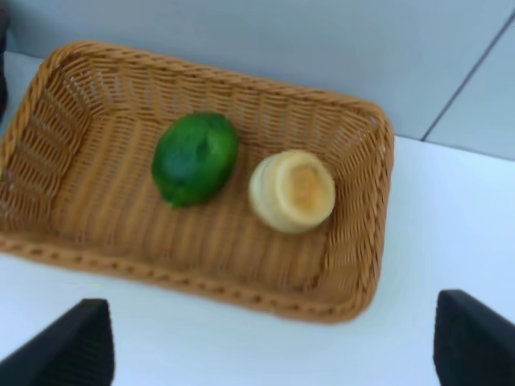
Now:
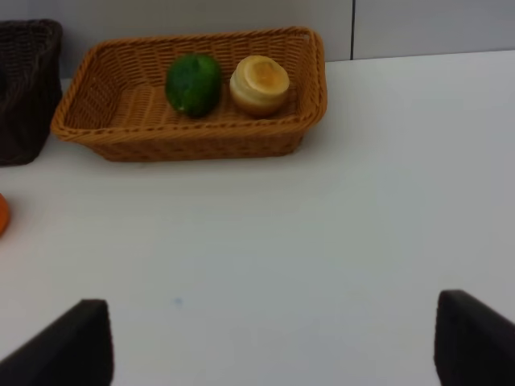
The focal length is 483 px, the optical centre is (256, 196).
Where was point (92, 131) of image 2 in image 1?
[28, 247]
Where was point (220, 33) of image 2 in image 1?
[251, 80]
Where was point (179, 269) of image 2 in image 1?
out of view
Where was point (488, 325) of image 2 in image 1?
on the gripper
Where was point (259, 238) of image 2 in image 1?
out of view
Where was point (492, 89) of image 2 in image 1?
out of view
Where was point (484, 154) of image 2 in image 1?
out of view
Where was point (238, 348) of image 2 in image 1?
out of view
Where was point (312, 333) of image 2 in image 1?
out of view
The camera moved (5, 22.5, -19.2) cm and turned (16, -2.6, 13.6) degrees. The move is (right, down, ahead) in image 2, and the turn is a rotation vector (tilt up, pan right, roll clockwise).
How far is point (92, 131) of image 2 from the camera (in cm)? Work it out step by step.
In image 1: (28, 247)
Lens distortion: small
With the camera's turn undone = (28, 247) rotated by (-16, 2.6, -13.6) degrees = (72, 443)
Disparity in y = 443 − 131 = 312 px
Pixels from centre = 443 − 196 = 247 px
Depth = (focal length × move down − pixels from centre × move ahead) ÷ disparity = (483 × 22.5 − 247 × (-19.2)) ÷ 312 = (10867.5 − (-4742.4)) ÷ 312 = 15609.9 ÷ 312 = 50.0 cm
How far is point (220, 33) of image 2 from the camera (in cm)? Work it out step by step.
In image 1: (251, 80)
Lens distortion: small
With the camera's turn undone = (251, 80) rotated by (-16, 2.6, -13.6) degrees = (262, 218)
Disparity in y = 218 − 33 = 185 px
Pixels from centre = 218 − 196 = 22 px
Depth = (focal length × move down − pixels from centre × move ahead) ÷ disparity = (483 × 22.5 − 22 × (-19.2)) ÷ 185 = (10867.5 − (-422.4)) ÷ 185 = 11289.9 ÷ 185 = 61.0 cm
